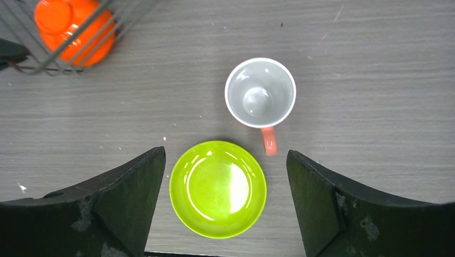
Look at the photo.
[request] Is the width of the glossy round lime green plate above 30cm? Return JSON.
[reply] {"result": false}
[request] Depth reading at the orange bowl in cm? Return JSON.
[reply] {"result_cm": 31}
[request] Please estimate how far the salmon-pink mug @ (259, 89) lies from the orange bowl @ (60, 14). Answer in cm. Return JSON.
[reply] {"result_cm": 30}
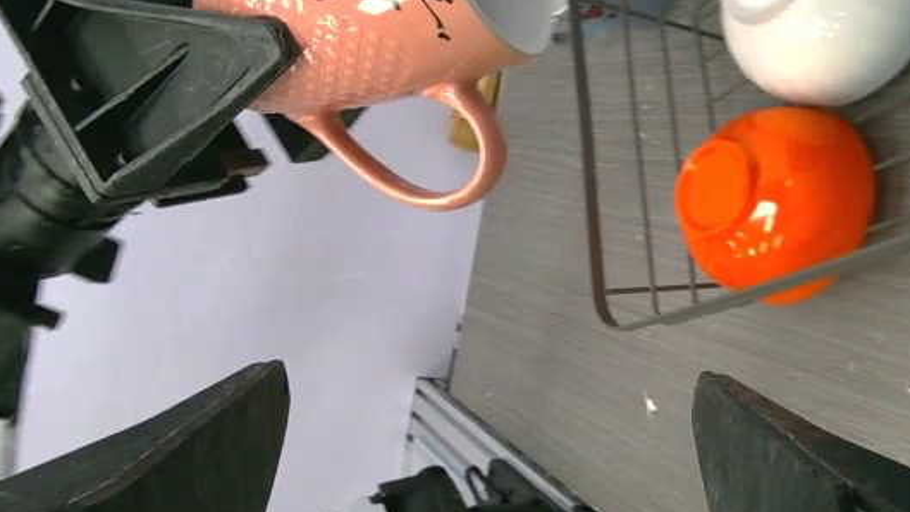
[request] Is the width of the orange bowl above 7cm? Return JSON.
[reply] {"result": true}
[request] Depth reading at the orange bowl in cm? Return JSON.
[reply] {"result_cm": 37}
